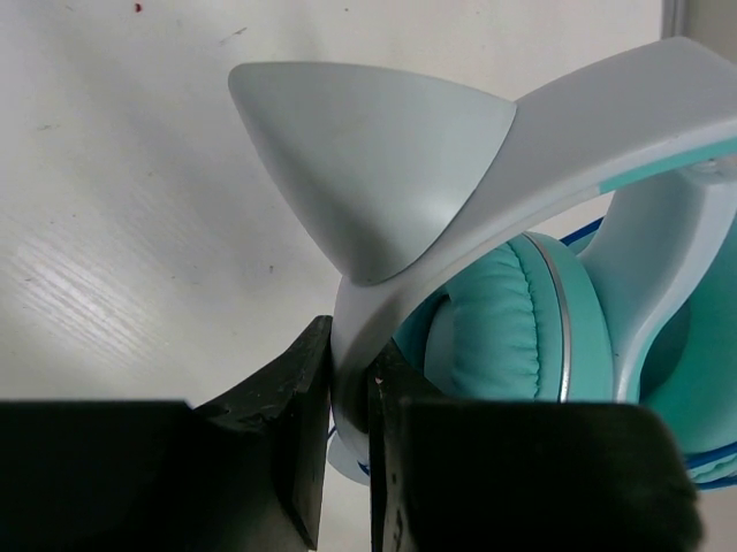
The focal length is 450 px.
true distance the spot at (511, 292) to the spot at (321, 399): 2.0in.
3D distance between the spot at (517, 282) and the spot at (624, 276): 0.9in.
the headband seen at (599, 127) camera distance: 2.9in.
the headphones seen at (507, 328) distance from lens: 3.7in.
